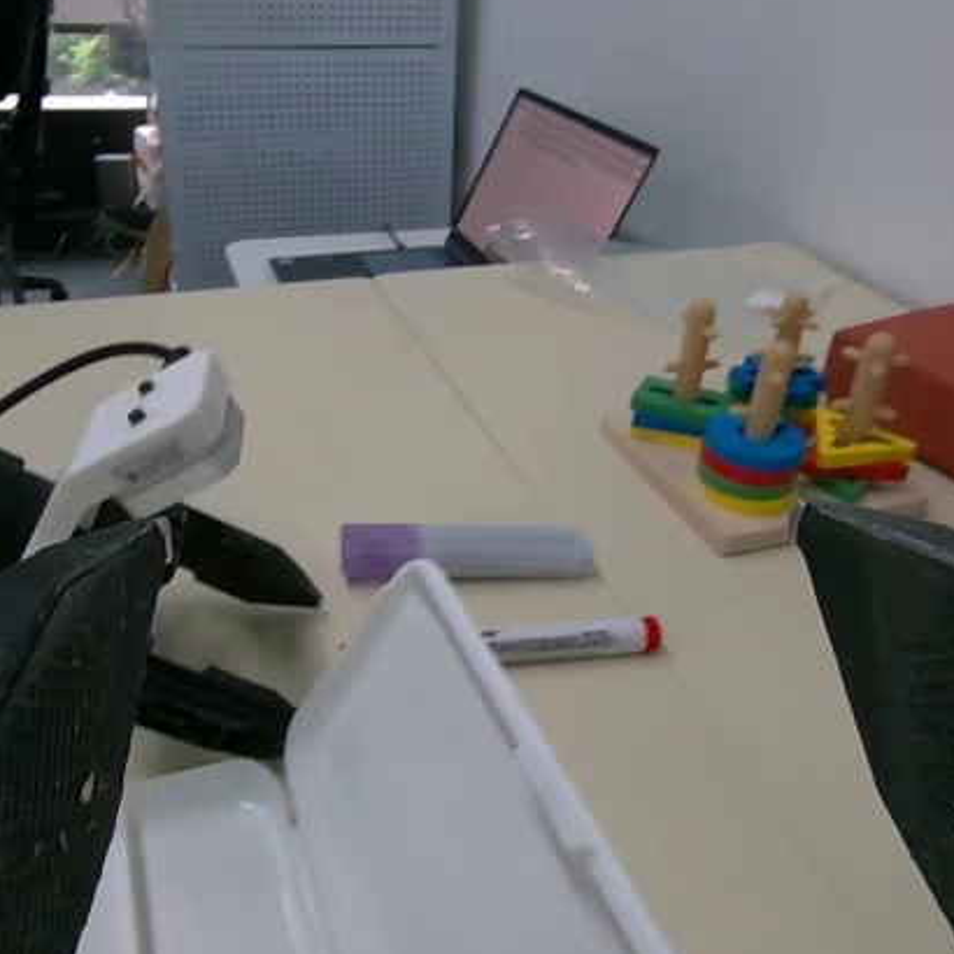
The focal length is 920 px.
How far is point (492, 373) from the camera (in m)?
0.61
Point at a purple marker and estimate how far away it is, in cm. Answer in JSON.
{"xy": [373, 550], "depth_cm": 40.4}
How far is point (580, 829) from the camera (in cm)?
19.0
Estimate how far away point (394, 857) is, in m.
0.25
